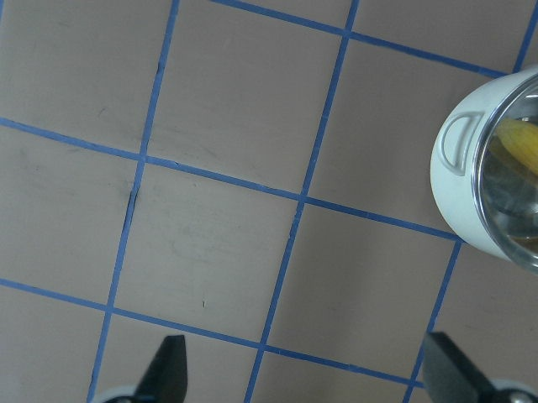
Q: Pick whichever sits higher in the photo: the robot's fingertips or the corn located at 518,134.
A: the corn located at 518,134
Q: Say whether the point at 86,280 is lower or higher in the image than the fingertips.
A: higher
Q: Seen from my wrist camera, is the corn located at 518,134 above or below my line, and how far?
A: 0.107 metres up
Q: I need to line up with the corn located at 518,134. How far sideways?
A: 0.287 metres to the right
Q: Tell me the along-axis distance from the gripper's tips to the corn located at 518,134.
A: 0.322 metres
